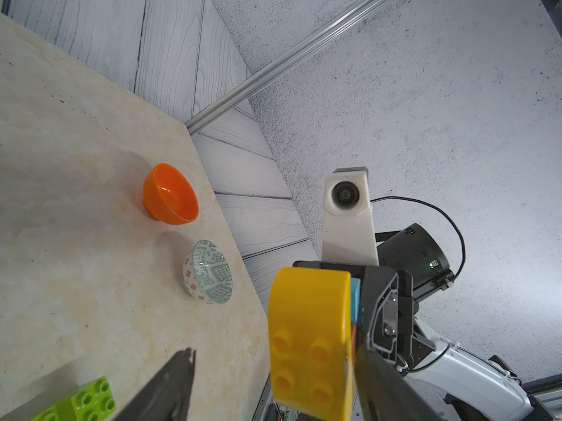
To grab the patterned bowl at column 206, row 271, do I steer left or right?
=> Left
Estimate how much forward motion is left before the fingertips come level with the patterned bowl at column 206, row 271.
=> 31.9 cm
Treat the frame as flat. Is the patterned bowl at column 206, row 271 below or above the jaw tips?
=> Above
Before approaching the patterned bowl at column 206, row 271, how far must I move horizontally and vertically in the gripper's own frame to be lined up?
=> Left 12.7 cm, down 20.6 cm
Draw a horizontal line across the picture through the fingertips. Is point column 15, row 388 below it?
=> Yes
